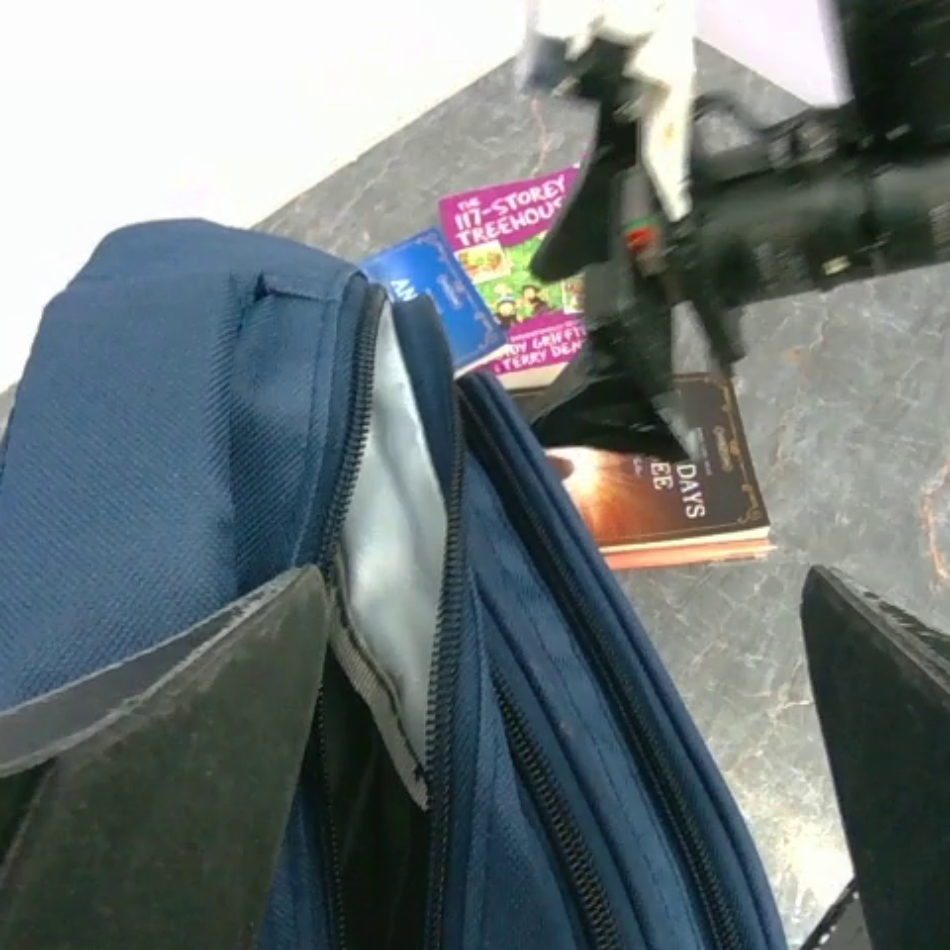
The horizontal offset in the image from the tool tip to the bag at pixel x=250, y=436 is 6.2 centimeters left.
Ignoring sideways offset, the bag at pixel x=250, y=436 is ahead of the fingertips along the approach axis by 3.4 centimeters.
